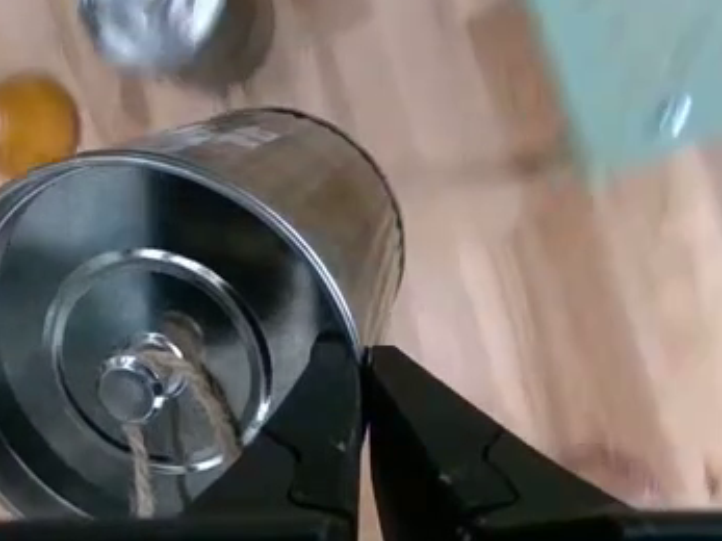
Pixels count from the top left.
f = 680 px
Q1. Give me the depth of the surface at x=410, y=419. [cm] Round it.
A1. 8

Q2. From where the camera stands, is the surface at x=354, y=400 or the surface at x=704, y=80 closer?
A2. surface at x=354, y=400

Q3. Is the surface at x=28, y=481 less than 31 cm from the camera? Return a boolean.
A3. true

Q4. What's the camera's distance to the surface at x=440, y=207 in cm? Round it.
A4. 39

Q5. How far is the surface at x=207, y=190 from me, looking through this camera in cm? Round it.
A5. 11

